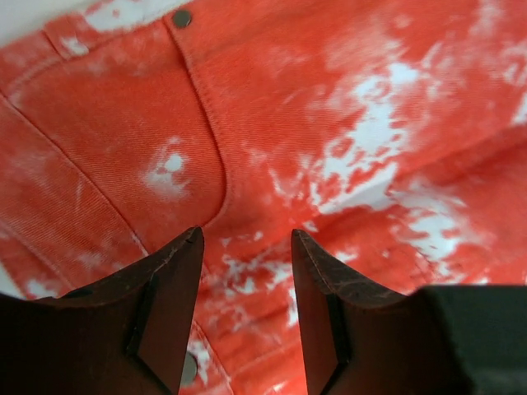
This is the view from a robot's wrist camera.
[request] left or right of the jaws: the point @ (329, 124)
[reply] Right.
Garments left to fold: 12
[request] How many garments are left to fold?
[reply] 12 garments
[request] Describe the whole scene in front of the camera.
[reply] A red-orange garment with blotchy white patches fills most of the view, showing stitched seams and small round metal fasteners. Two black gripper fingers reach in from the bottom edge. A pale surface shows at the upper left.
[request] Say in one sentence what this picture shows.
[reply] It shows a close view of a patchy red and white piece of clothing with a robot gripper's two fingers in front of it.
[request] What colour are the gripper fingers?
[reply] Black
